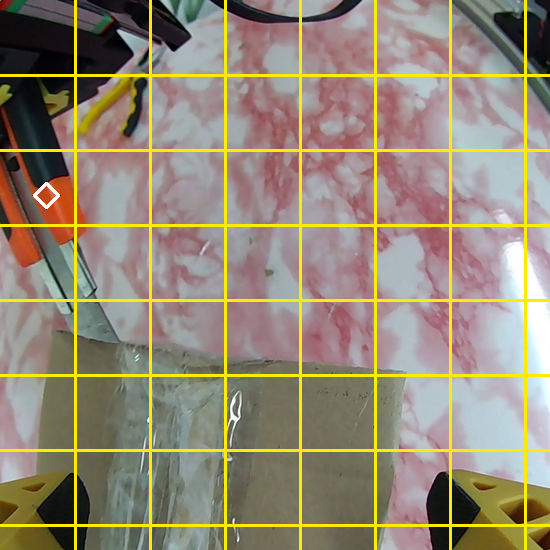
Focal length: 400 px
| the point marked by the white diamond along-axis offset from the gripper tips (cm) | 4.8 |
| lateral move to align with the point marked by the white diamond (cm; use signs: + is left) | 5.5 |
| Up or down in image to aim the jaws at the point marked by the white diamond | up |
